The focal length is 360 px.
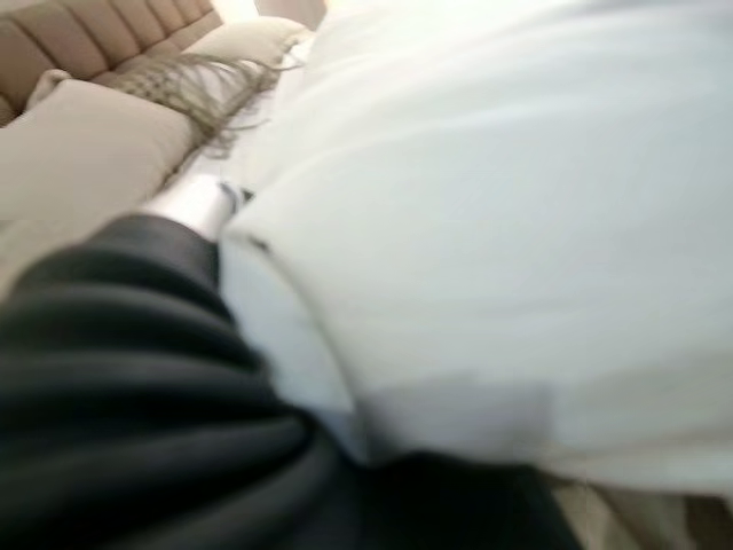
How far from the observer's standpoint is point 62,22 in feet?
3.266

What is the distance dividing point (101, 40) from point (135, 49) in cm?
12.5

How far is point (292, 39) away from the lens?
4.750 ft

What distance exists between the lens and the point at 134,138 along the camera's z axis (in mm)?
764

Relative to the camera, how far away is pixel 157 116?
84.0 cm

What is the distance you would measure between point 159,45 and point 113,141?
81.5 cm

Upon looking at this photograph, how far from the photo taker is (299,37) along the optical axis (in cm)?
148.9

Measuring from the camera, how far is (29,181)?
0.607 metres

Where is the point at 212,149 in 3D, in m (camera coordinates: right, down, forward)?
(-0.299, -0.236, 0.833)

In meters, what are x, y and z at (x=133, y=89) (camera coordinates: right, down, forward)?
(-0.532, -0.412, 0.933)

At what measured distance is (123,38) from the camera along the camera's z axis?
1.178 meters

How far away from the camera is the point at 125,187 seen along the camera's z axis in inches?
26.62

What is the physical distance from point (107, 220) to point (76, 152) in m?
0.177

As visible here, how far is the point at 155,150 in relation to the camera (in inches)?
30.42

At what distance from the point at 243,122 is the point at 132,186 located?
341 millimetres

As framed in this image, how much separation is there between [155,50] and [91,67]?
0.319m

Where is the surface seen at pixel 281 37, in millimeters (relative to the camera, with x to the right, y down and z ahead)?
(-235, -821, 1398)
